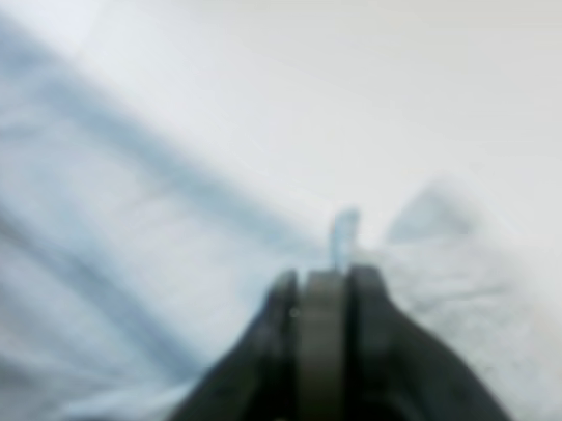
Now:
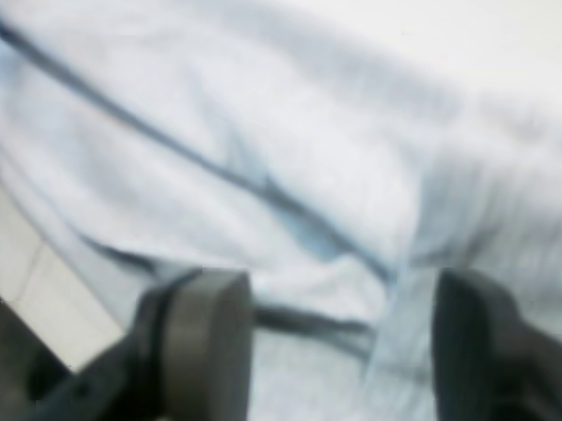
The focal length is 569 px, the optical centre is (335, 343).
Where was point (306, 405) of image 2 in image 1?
out of view
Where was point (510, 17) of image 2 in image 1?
[337, 158]
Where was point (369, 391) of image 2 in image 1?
out of view
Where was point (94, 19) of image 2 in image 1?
out of view
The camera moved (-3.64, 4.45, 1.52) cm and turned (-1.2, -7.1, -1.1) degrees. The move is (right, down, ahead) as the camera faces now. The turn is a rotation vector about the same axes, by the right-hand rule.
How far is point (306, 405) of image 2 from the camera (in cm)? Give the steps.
Match in image 1: out of view, so can't triangulate
Depth by eye ≈ 23.2 cm
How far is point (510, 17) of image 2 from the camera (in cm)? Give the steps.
Match in image 1: (337, 158)
Lens distortion: small
With the camera's turn undone = (337, 158) rotated by (1.2, 7.1, 1.1) degrees = (412, 144)
Shift in y = 144 − 17 = 127 px
Pixels from centre = 144 − 343 = -199 px
Depth = (focal length × move down − pixels from centre × move ahead) / shift = (569 × 4.45 − (-199) × 1.52) / 127 = (2532.05 − (-302.48)) / 127 = 2834.53 / 127 = 22.3 cm
